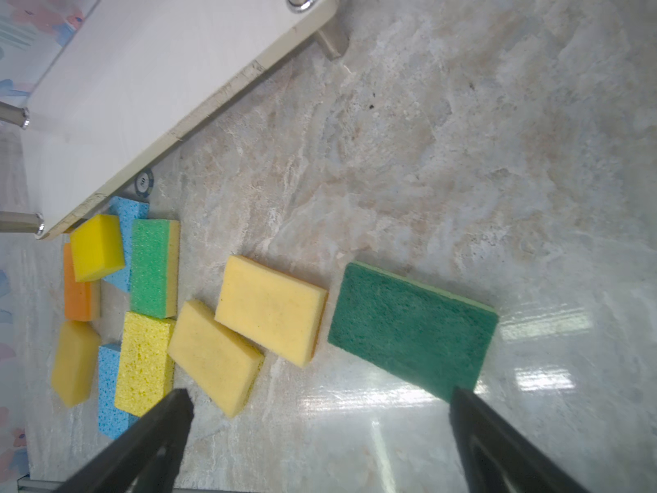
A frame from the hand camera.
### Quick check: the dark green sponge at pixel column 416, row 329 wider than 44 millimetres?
yep

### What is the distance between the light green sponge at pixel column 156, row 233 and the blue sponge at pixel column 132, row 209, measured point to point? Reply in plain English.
roughly 70 millimetres

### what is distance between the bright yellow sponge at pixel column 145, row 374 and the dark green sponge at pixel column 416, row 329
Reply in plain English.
Approximately 343 millimetres.

